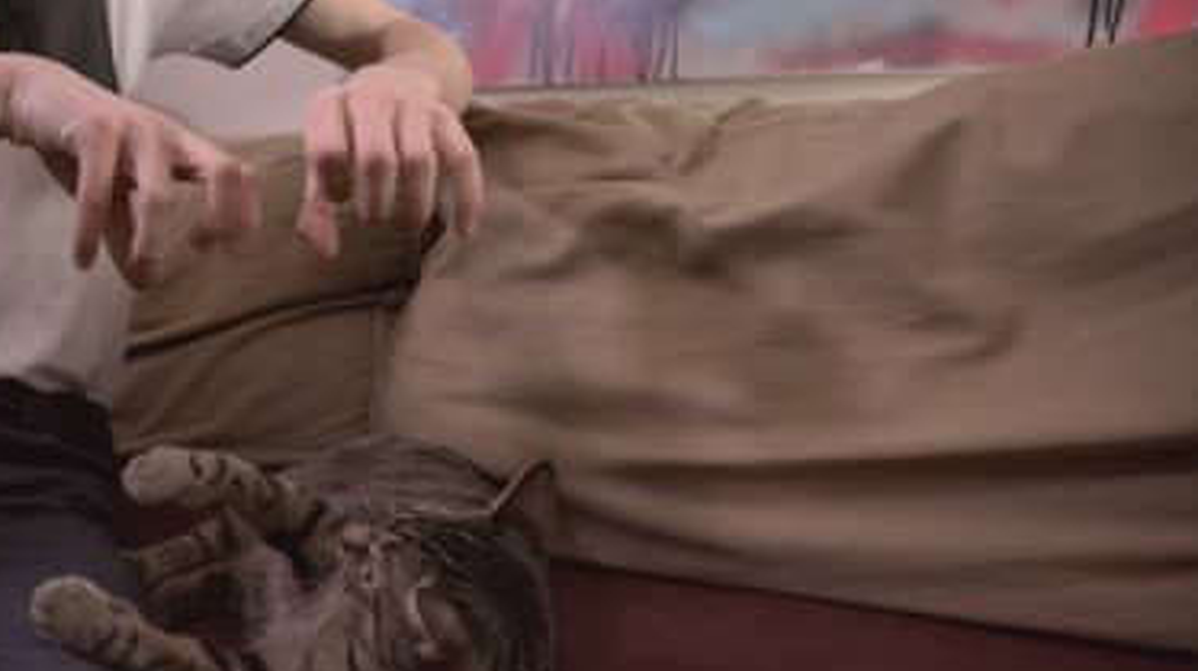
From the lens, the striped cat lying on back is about 1165 millimetres away.
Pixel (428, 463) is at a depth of 1338 millimetres.
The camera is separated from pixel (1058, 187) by 1176 millimetres.
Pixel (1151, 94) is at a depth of 1160 millimetres.
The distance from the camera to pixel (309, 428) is 1477 millimetres.
